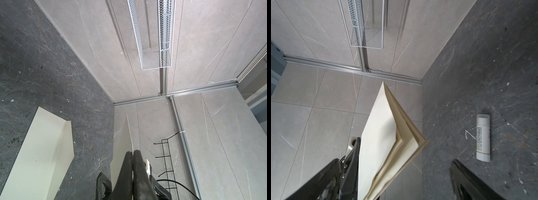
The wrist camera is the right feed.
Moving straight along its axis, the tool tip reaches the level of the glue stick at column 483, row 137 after 5.0 inches.
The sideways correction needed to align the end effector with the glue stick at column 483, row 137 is 7.9 inches to the right.
